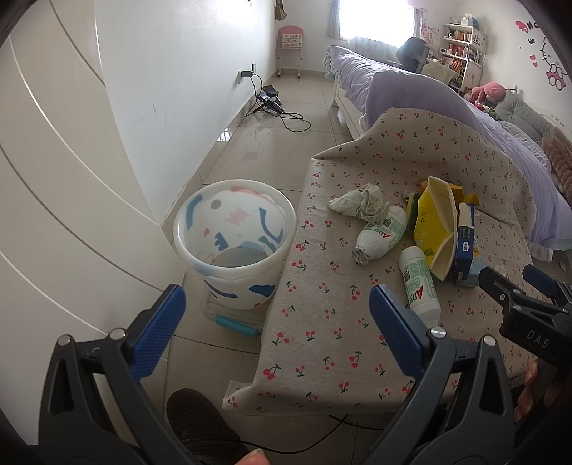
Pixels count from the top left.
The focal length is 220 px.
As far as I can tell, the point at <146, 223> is 391 mm from the camera.
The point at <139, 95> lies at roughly 403 mm from the camera.
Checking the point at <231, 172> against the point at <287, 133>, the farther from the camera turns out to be the point at <287, 133>.
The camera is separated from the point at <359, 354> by 190 mm.
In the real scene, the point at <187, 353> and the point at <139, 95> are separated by 657 mm, point to point.
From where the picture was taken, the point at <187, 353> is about 445 mm away.
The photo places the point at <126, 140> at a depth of 403 mm.
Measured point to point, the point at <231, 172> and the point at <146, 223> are 589 mm apart.
